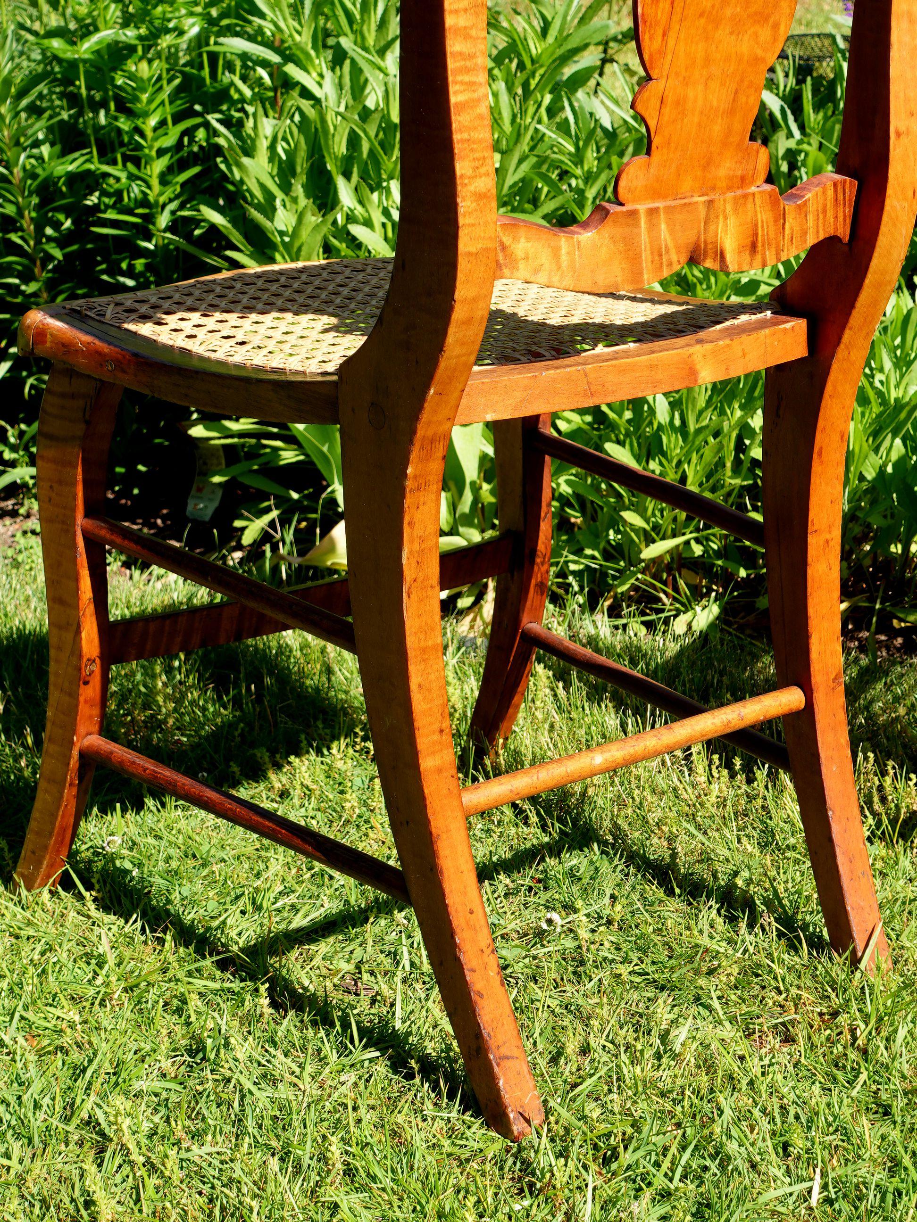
**So how far away from us is the woven cane webbing in this picture, in metres?**
1.28 meters.

**Is the surface at (643, 796) at less than 0.9 meters from the camera? Answer yes or no.**
No.

**what is distance of the surface at (868, 192) to the camera
Give it in metres.**
1.12 meters.

